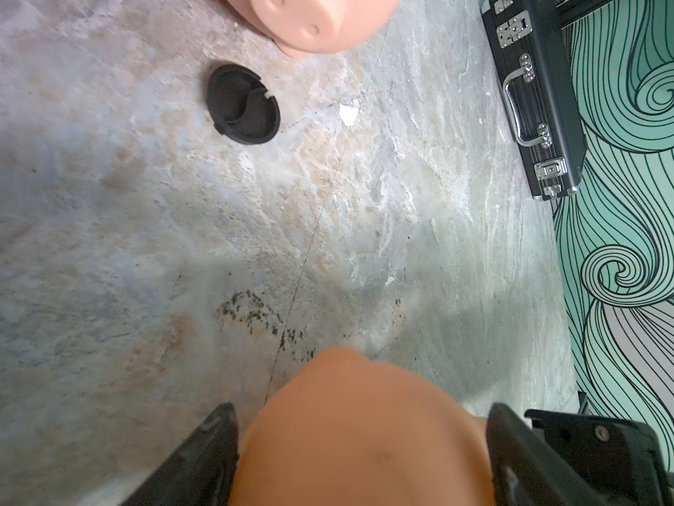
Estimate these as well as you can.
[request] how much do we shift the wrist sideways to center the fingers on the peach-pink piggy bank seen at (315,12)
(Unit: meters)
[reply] From here, 0.016 m to the left.
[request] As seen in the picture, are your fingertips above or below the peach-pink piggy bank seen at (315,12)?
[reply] The fingertips appear below the peach-pink piggy bank seen at (315,12) in the picture.
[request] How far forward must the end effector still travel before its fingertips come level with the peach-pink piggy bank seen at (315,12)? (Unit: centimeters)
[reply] 7.9 cm forward.
